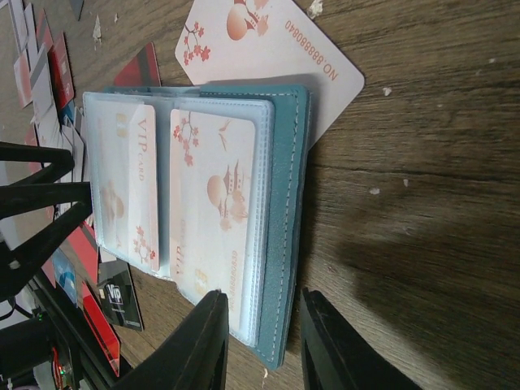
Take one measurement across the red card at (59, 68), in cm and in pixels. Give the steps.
True span: about 5.4 cm
Edge pixels: (55, 41), (66, 105)
Span in the image = sqrt((66 - 55)^2 + (105 - 41)^2) = 65 px
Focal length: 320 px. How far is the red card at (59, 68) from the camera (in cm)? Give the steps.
Distance = focal length * true span / span in the image = 320 * 5.4 / 65 = 26.6 cm
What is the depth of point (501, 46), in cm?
6.7
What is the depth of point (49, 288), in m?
0.431
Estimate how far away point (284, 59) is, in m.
0.106
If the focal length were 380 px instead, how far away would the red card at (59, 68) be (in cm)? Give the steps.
Distance = focal length * true span / span in the image = 380 * 5.4 / 65 = 31.6 cm
